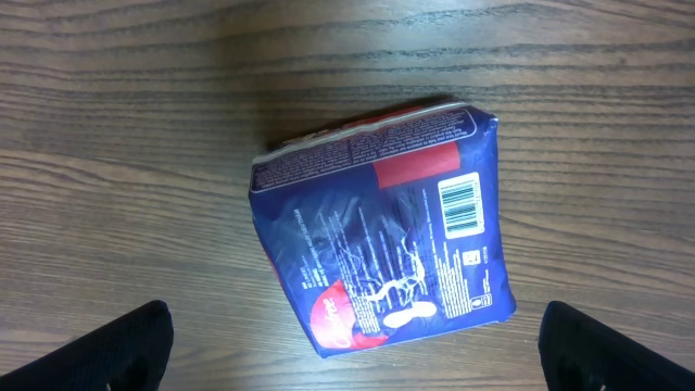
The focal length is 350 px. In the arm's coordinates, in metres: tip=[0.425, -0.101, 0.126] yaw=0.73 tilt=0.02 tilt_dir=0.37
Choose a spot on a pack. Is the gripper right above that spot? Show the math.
Pack: at (373, 194)
Spot straight below the gripper: (343, 198)
Error right in the image: about 0.014 m
Error up in the image: about 0.002 m
Image right, in the arm's axes = (cos(yaw), sin(yaw)) = (cos(0.73), sin(0.73)) = (0.745, 0.667)
Image up, in the arm's axes = (-sin(yaw), cos(yaw)) = (-0.667, 0.745)
Move = error right * image right + error up * image up = 0.014 * (0.745, 0.667) + 0.002 * (-0.667, 0.745) = (0.009, 0.011) m
New position = tip + move = (0.425, -0.101) + (0.009, 0.011) = (0.434, -0.090) m
Distance to move = sqrt(0.009^2 + 0.011^2) = 0.014 m
Lined up (within 0.02 m)? 0.014 < 0.02, so yes
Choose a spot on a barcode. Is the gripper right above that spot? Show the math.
Barcode: at (459, 189)
Spot straight below the gripper: (343, 198)
Error right in the image: about 0.053 m
Error up in the image: about 0.005 m
Image right, in the arm's axes = (cos(yaw), sin(yaw)) = (cos(0.73), sin(0.73)) = (0.745, 0.667)
Image up, in the arm's axes = (-sin(yaw), cos(yaw)) = (-0.667, 0.745)
Move = error right * image right + error up * image up = 0.053 * (0.745, 0.667) + 0.005 * (-0.667, 0.745) = (0.036, 0.039) m
New position = tip + move = (0.425, -0.101) + (0.036, 0.039) = (0.461, -0.062) m
Distance to move = sqrt(0.036^2 + 0.039^2) = 0.053 m
Lined up (within 0.02 m)? 0.053 >= 0.02, so no
